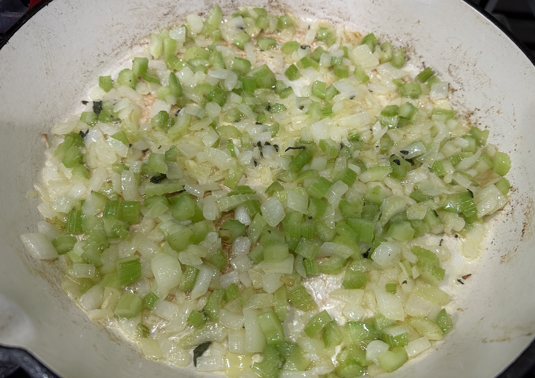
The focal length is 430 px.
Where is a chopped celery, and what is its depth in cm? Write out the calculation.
Pixel: (271, 328)
Edges: (264, 312), (278, 343)
Size in pixels = √((278 - 264)² + (343 - 312)²) = 34 px
Physical size ≈ 1.5 cm
Distance from the camera = focal length × physical size / size in pixels = 430 × 1.5 / 34 = 19.0 cm
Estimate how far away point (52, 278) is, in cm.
20.4
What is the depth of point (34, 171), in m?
0.233
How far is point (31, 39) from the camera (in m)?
0.235
